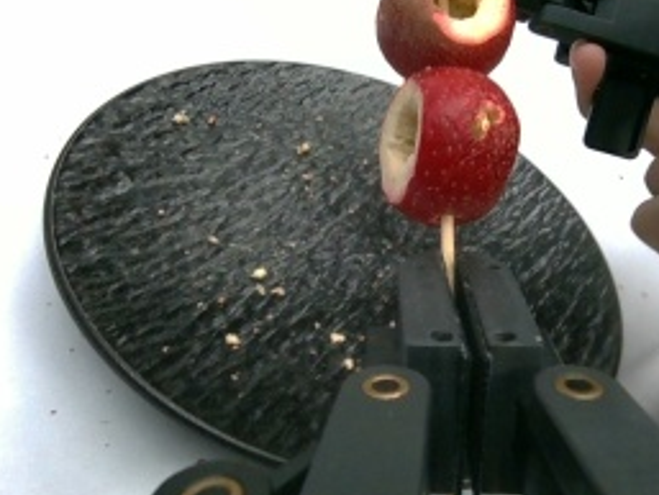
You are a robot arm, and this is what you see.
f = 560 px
farther from camera: the red cored fruit seen at (x=450, y=129) or the black textured plate? Out of the red cored fruit seen at (x=450, y=129) and the black textured plate, the one further from the camera is the black textured plate.
What's the as-the-crow-flies distance from the red cored fruit seen at (x=450, y=129) to the black textured plate seen at (x=226, y=234)? A straight line from the red cored fruit seen at (x=450, y=129) to the black textured plate seen at (x=226, y=234) would be 12cm long.
